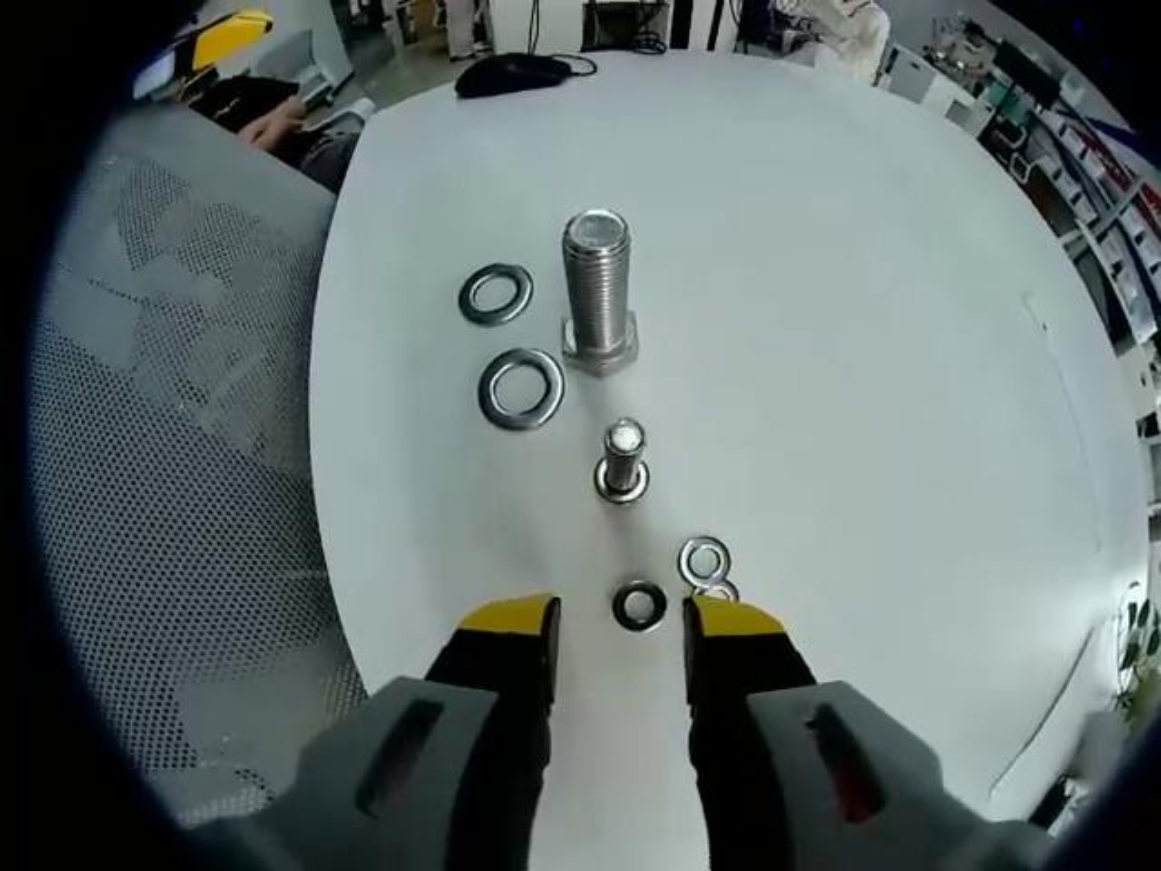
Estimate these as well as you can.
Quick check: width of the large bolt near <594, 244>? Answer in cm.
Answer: 1.8 cm
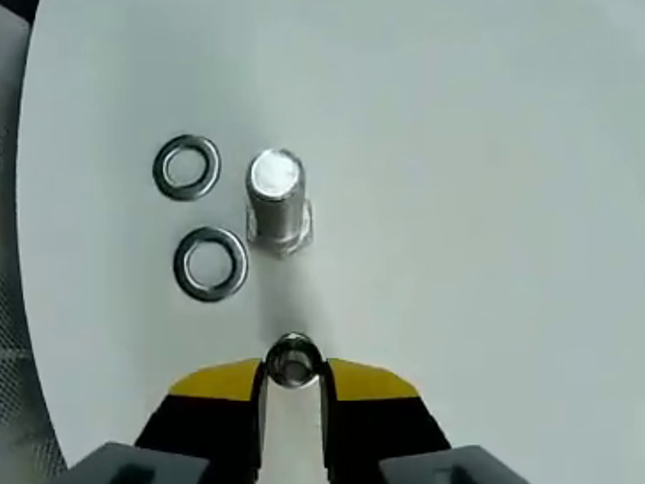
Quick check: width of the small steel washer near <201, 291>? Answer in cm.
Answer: 3.6 cm
